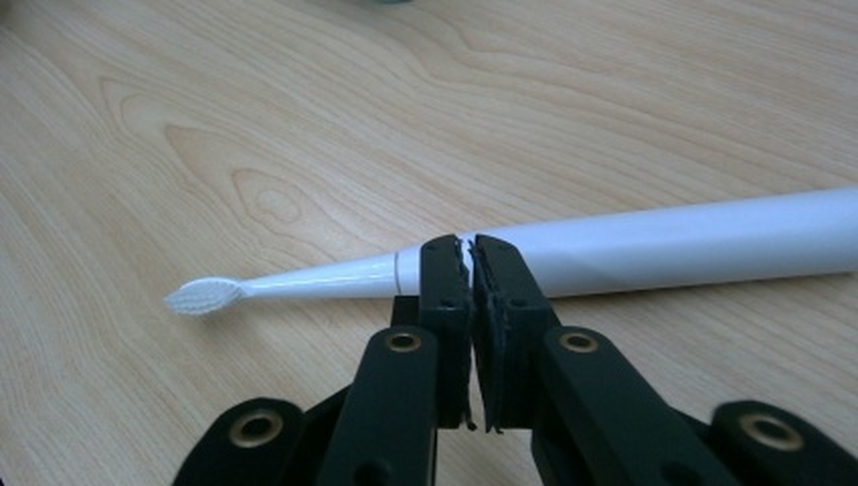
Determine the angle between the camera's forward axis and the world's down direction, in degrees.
30°
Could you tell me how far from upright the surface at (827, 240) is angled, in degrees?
51°
